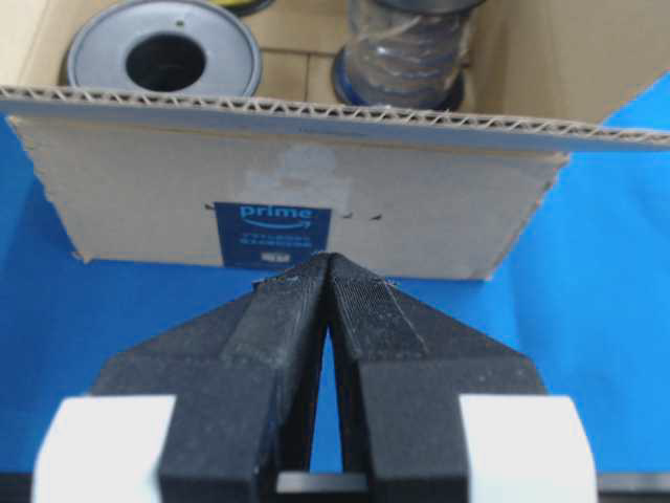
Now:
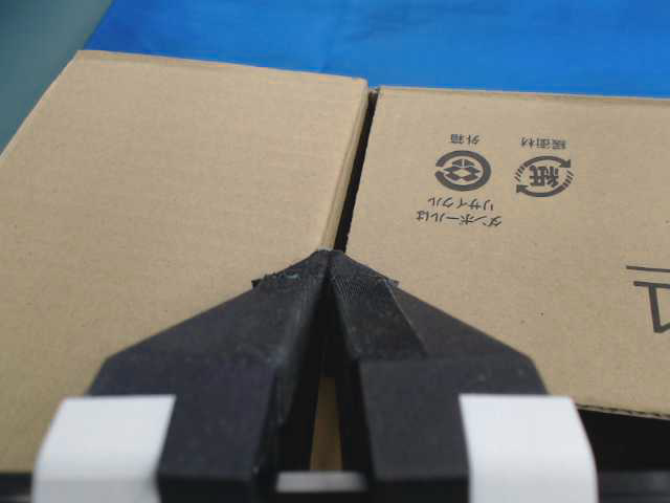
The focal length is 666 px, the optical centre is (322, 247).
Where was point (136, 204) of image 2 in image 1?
out of view
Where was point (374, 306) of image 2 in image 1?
on the gripper
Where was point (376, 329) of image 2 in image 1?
on the gripper
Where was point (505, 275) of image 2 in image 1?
out of view
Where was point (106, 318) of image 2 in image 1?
out of view
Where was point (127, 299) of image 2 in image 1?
out of view
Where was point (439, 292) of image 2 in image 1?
out of view
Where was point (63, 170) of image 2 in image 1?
out of view
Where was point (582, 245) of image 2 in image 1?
out of view
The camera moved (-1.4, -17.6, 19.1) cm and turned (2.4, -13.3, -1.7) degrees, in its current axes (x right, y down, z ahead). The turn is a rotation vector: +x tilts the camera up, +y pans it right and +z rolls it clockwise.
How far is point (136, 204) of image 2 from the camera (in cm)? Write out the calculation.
Same point in image 1: out of view, so can't triangulate
Depth by eye: about 16.0 cm
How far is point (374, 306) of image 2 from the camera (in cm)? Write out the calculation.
Same point in image 1: it moves with the camera, so can't triangulate
Depth by eye: about 10.8 cm
